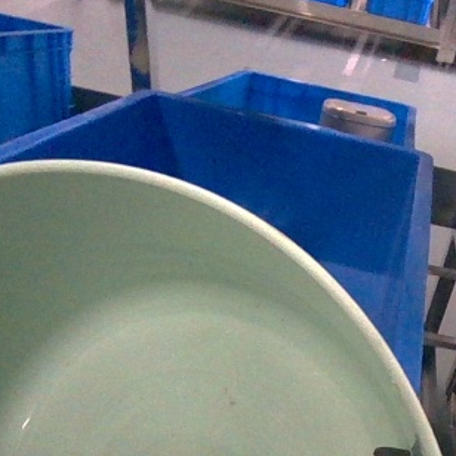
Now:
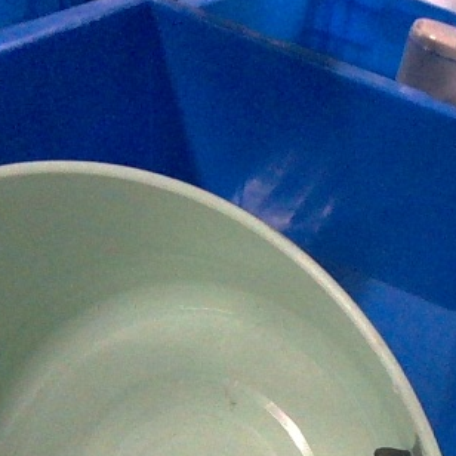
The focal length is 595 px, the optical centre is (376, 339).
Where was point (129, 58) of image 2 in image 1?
[147, 128]
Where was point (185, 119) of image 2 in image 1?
[181, 167]
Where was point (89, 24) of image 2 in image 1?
[128, 107]
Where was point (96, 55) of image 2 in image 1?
[131, 125]
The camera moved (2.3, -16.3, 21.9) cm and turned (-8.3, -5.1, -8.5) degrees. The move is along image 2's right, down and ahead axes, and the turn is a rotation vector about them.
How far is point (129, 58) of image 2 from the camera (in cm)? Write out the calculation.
In image 1: (147, 128)
Lens distortion: small
Without the rotation = (147, 128) rotated by (8.3, 5.1, 8.5) degrees = (234, 3)
Parallax in x = 234 - 129 = 105 px
Pixels from centre = 234 - 376 = -142 px
Depth = (focal length * move right - pixels from centre * move ahead) / parallax = (595 * 2.3 - (-142) * 21.9) / 105 = (1368.5 - (-3109.8)) / 105 = 4478.3 / 105 = 42.7 cm
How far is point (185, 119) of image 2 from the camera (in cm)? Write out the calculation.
In image 1: (181, 167)
Lens distortion: small
Without the rotation = (181, 167) rotated by (8.3, 5.1, 8.5) degrees = (263, 50)
Parallax in x = 263 - 185 = 78 px
Pixels from centre = 263 - 376 = -113 px
Depth = (focal length * move right - pixels from centre * move ahead) / parallax = (595 * 2.3 - (-113) * 21.9) / 78 = (1368.5 - (-2474.7)) / 78 = 3843.2 / 78 = 49.3 cm
